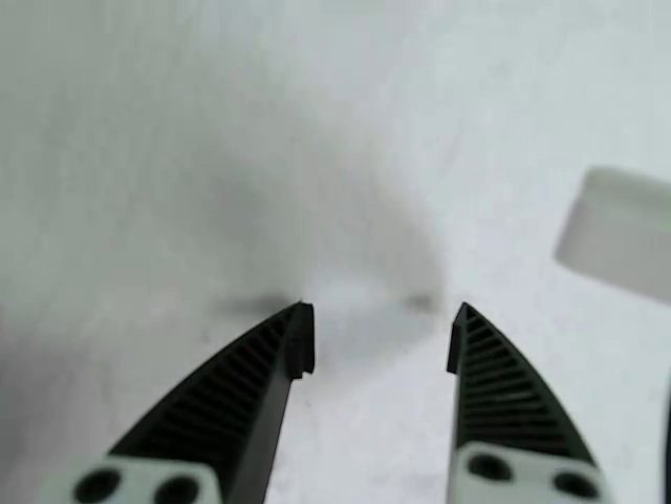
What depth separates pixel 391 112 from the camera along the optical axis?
0.13 metres

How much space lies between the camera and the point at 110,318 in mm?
132

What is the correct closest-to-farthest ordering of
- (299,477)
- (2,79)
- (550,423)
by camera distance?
(550,423) < (2,79) < (299,477)

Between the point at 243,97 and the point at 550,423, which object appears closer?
the point at 550,423

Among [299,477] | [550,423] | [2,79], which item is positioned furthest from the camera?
[299,477]

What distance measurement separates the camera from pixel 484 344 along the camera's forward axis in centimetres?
11.0

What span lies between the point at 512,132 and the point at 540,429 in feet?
0.28

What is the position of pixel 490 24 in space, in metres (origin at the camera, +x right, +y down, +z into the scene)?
(0.042, -0.062, 0.129)

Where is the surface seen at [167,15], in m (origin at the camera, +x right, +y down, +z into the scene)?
(-0.042, -0.059, 0.118)

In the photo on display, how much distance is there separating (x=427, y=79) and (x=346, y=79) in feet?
0.07

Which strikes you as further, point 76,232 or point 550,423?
point 76,232

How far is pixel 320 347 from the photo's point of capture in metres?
0.14

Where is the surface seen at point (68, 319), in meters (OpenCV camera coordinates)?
(-0.073, 0.019, 0.131)

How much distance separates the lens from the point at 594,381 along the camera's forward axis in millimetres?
156

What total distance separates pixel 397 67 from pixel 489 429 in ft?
0.30

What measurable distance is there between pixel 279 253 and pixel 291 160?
26mm

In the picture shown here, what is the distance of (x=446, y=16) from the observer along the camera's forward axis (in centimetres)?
12.7

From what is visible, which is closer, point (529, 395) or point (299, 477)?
point (529, 395)

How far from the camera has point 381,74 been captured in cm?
12.8

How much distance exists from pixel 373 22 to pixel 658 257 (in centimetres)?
10.8

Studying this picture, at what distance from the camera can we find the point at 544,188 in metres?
0.14

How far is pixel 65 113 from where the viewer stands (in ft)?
0.39
